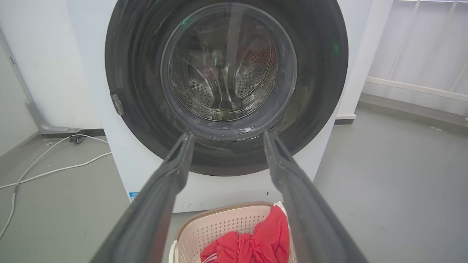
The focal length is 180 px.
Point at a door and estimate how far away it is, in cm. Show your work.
Location: (138, 91)
Edges: (109, 88), (342, 88)
Size in the image = 342 − 109 = 233 px
Real size ≈ 49.0 cm
Depth = focal length × real size ÷ size in the image = 180 × 49.0 ÷ 233 = 37.9 cm
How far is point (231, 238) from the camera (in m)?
0.51
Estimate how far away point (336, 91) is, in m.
0.39
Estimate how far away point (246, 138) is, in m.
0.47
